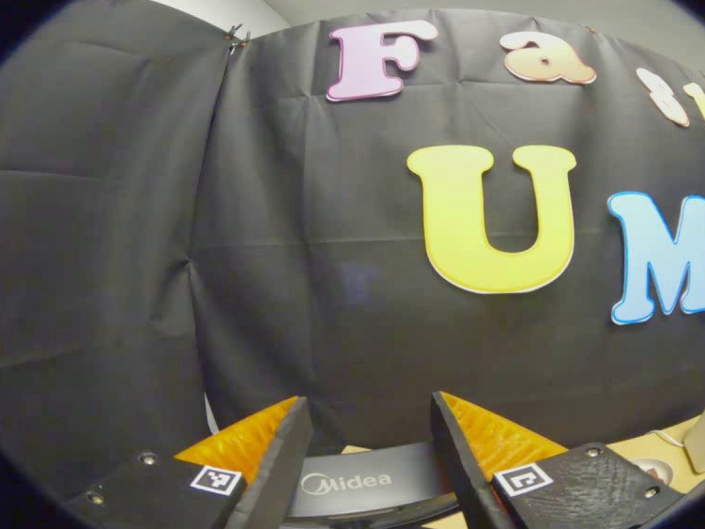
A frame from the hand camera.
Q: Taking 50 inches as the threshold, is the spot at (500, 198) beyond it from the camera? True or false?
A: False.
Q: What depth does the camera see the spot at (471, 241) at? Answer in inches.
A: Looks like 21.0 inches.
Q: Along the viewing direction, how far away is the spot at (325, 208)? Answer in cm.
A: Approximately 64.0 centimeters.
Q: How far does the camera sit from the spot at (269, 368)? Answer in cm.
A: 65.5 centimeters from the camera.
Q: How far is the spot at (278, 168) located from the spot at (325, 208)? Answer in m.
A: About 0.181 meters apart.
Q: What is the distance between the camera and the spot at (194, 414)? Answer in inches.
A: It's roughly 24.1 inches from the lens.
